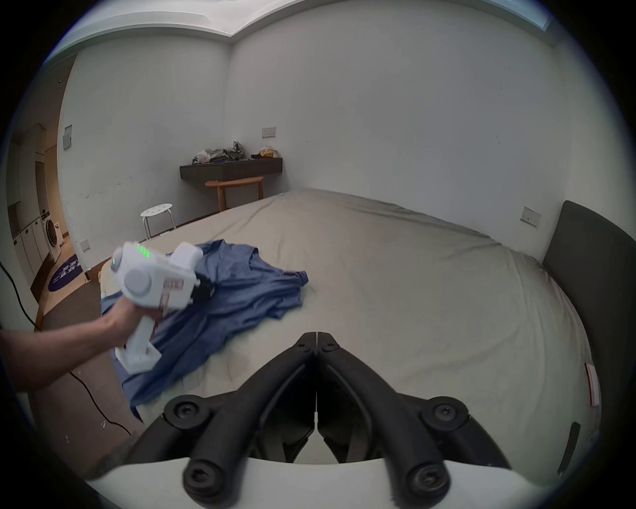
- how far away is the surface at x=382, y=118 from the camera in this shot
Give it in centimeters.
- Roughly 99.5 centimeters.
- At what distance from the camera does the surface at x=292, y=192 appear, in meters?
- Roughly 1.330 meters.
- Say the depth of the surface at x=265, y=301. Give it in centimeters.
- Roughly 39.2 centimeters.
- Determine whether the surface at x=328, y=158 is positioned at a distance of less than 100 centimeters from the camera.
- No.
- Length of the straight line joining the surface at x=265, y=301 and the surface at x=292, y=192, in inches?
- Roughly 43.2 inches.
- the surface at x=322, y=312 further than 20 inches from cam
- No.
